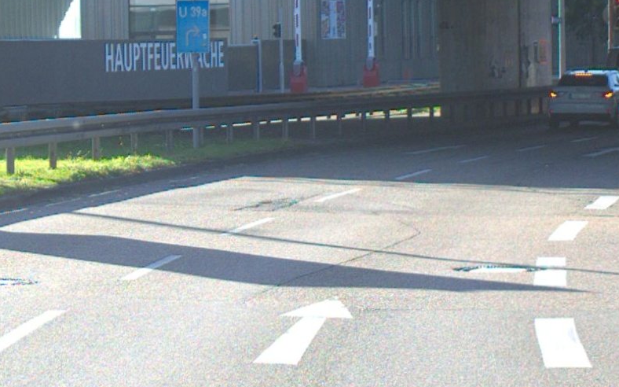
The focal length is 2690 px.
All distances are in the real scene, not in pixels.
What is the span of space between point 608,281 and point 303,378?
8232 millimetres

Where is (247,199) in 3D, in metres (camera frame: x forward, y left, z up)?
(35.35, 0.81, -0.08)

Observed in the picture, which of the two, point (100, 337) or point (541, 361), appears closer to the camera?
point (541, 361)

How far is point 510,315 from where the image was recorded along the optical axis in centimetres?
1944

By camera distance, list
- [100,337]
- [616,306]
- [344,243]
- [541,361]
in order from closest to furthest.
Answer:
[541,361], [100,337], [616,306], [344,243]

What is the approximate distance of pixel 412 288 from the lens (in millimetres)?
21990

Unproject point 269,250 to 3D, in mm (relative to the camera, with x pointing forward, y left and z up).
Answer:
(26530, 398, -553)

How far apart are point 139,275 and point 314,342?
596cm

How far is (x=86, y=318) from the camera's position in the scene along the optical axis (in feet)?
61.2

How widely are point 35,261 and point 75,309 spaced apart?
4.97 m

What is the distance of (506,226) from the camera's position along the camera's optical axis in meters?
30.7

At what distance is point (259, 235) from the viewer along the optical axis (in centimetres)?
2843

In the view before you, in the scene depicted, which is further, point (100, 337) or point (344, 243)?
point (344, 243)

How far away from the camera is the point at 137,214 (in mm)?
31982

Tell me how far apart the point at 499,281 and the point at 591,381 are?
8.23 m

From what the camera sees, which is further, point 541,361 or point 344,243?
point 344,243

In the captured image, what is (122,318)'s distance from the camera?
18.7 metres

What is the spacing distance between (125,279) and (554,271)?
416cm

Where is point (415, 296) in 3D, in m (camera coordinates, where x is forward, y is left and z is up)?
(21.03, -0.82, -0.80)

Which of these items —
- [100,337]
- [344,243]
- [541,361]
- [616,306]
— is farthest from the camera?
[344,243]

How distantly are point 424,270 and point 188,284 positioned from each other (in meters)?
3.05

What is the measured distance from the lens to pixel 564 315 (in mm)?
19421

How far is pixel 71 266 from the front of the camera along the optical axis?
2391 centimetres
